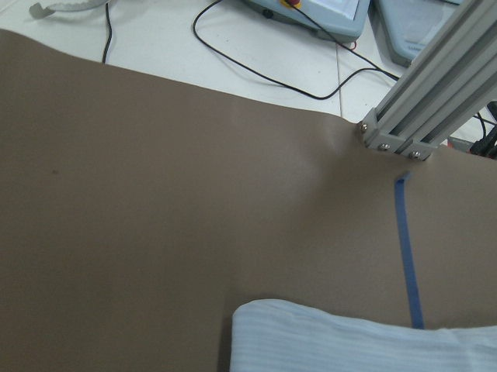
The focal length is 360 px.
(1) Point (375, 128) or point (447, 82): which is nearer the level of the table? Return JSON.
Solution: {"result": "point (375, 128)"}
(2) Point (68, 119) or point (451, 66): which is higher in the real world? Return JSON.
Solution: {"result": "point (451, 66)"}
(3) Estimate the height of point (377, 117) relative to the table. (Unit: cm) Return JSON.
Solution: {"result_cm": 2.6}
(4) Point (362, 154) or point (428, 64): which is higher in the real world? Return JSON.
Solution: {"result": "point (428, 64)"}
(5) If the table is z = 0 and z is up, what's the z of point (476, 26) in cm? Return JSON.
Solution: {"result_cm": 13.5}
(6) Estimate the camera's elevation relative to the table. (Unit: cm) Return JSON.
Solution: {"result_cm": 24.3}
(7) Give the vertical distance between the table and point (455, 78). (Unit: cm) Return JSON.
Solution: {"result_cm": 9.6}
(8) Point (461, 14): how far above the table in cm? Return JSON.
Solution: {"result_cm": 13.1}
